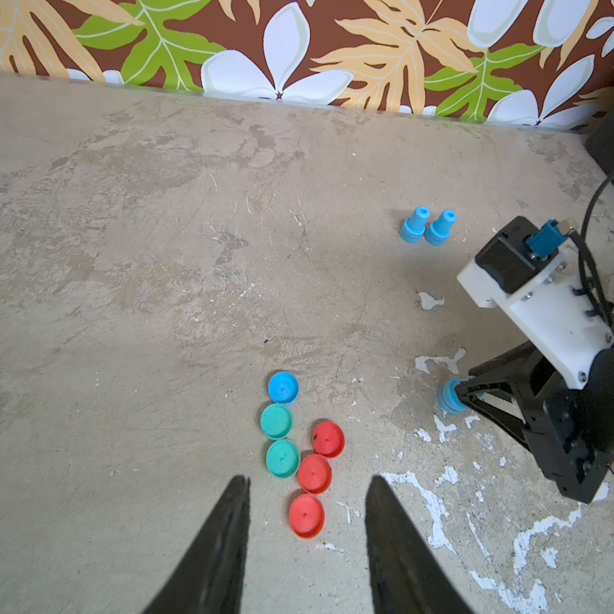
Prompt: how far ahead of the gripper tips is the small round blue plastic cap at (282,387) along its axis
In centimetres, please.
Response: 17.0 centimetres

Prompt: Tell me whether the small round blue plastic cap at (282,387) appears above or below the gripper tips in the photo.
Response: above

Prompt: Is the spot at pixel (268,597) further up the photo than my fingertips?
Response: no

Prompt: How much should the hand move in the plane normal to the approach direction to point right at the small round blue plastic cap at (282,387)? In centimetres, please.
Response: 2.4 centimetres to the left, 10.6 centimetres down

